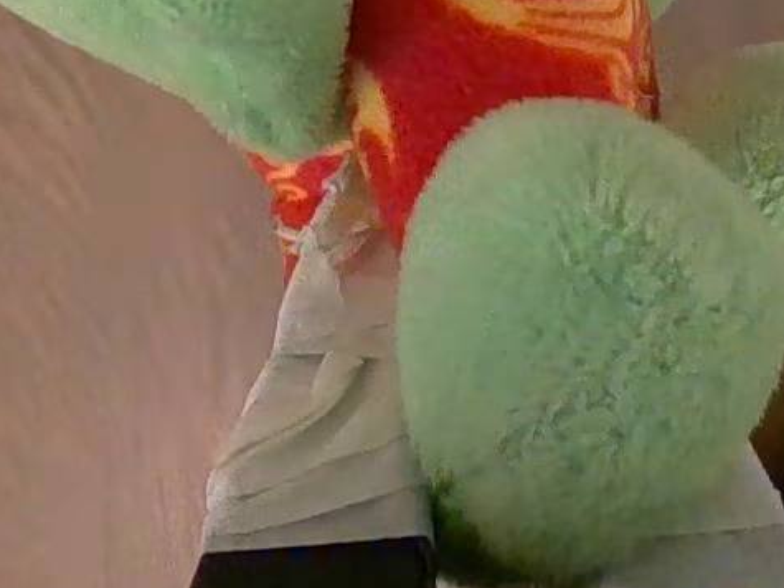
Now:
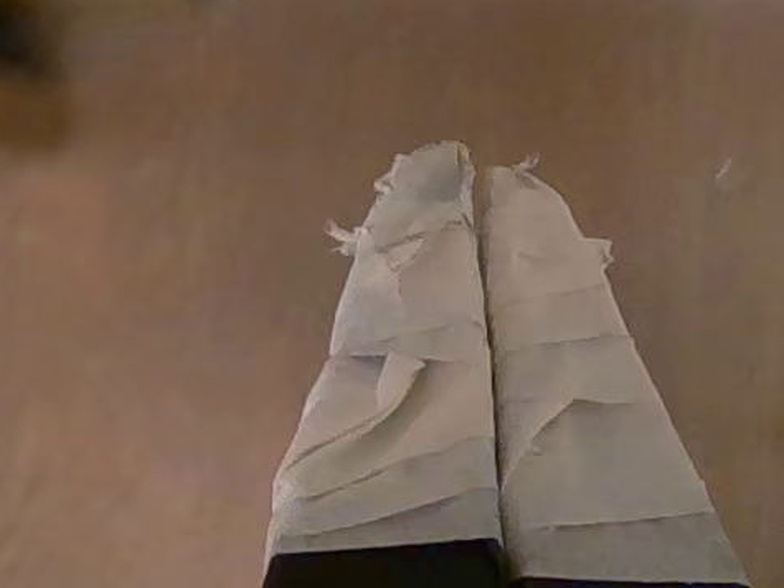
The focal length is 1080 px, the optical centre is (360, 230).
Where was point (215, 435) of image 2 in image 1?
[97, 69]
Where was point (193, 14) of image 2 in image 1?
out of view
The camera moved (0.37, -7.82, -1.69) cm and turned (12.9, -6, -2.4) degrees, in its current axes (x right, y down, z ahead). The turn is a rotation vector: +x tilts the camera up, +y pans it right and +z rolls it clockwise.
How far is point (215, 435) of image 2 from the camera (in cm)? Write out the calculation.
Match in image 1: (97, 69)
Lens distortion: small
Corrected for the turn = (97, 69) rotated by (-12.9, 6, 2.4) degrees = (218, 306)
Parallax in y = 306 − 435 = -129 px
Pixels from centre = 306 − 230 = 76 px
Depth = (focal length × move down − pixels from centre × move ahead) / parallax = (1080 × (-7.82) − 76 × (-1.69)) / (-129) = (-8445.6 − (-128.44)) / (-129) = -8317.16 / (-129) = 64.5 cm
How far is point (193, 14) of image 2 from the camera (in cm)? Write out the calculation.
Match in image 1: out of view, so can't triangulate
Depth by eye ≈ 63.8 cm
